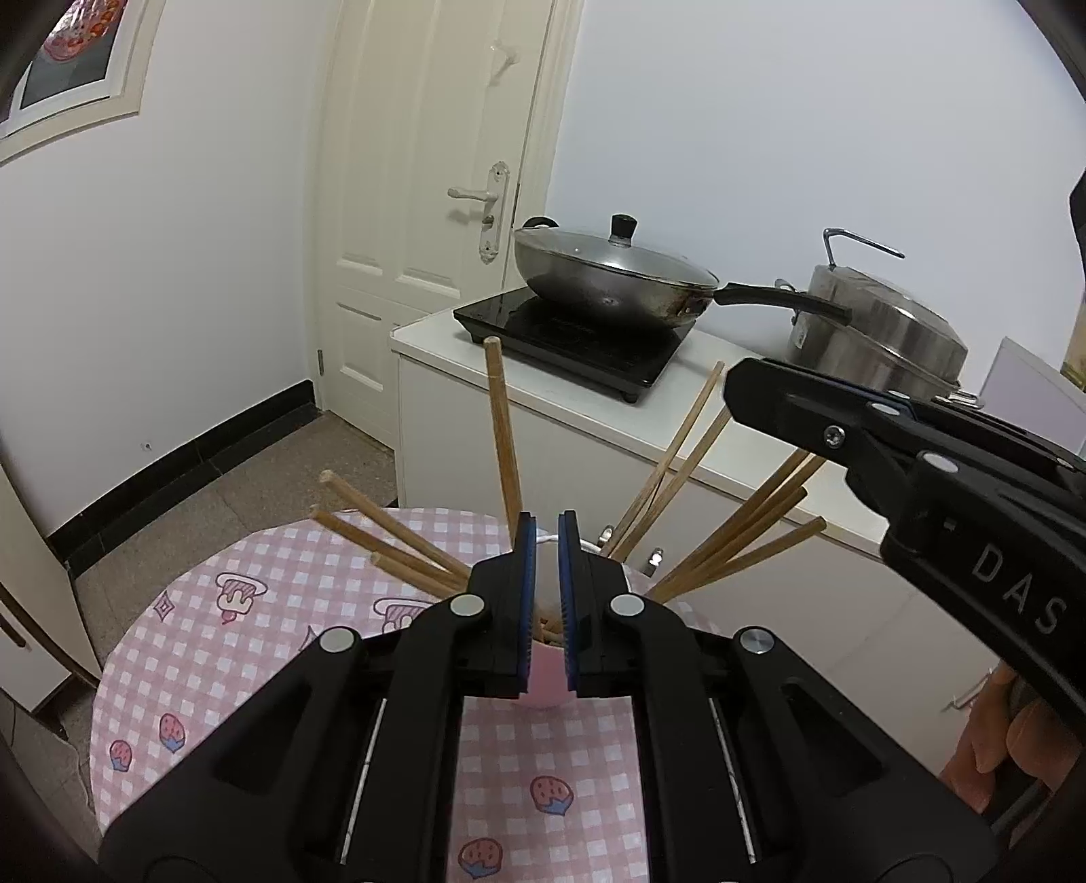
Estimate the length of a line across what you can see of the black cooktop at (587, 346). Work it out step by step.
True size ≈ 27.2 cm
Opposite edges: (457, 319), (666, 363)
Size in the image = √((666 - 457)² + (363 - 319)²) = 214 px
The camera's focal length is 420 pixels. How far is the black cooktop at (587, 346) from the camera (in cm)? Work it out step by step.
Depth = focal length · true size / size in the image = 420 · 27.2 / 214 = 53.4 cm
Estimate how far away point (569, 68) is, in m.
0.670
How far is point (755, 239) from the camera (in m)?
0.680
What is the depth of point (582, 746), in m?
0.219
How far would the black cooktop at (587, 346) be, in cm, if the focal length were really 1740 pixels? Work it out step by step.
Depth = focal length · true size / size in the image = 1740 · 27.2 / 214 = 221.2 cm
